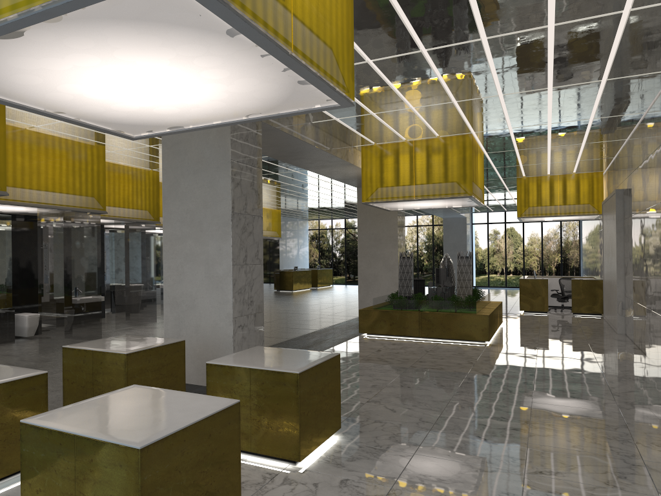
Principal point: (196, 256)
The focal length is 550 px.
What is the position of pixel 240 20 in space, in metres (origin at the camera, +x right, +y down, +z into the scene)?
(0.31, -1.61, 3.77)

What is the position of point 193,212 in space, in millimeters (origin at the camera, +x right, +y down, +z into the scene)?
(-62, -875, 10903)

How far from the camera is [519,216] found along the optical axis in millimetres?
24084

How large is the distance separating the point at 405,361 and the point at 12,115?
10.9 meters

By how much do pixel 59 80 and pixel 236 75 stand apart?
1.63m

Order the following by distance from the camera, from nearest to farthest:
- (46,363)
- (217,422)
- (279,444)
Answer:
(217,422) < (279,444) < (46,363)

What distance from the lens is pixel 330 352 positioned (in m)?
7.75

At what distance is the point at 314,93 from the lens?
554 centimetres

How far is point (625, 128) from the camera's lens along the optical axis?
14.9 meters

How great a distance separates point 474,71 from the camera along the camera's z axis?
33.3 ft

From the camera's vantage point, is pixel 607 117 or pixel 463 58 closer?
pixel 463 58

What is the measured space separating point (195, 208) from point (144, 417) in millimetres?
6637

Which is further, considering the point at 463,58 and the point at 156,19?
the point at 463,58

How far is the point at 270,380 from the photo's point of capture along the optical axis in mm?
6660

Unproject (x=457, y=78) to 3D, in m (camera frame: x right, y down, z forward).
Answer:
(5.00, -3.40, 10.54)

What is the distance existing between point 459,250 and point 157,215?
29.0 meters

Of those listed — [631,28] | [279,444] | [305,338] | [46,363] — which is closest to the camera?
[279,444]

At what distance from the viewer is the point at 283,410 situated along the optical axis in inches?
259

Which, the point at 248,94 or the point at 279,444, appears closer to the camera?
the point at 248,94

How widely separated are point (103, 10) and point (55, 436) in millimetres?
3201

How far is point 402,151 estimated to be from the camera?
642 inches

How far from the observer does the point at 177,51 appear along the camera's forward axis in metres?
4.40

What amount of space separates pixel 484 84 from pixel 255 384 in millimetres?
8181
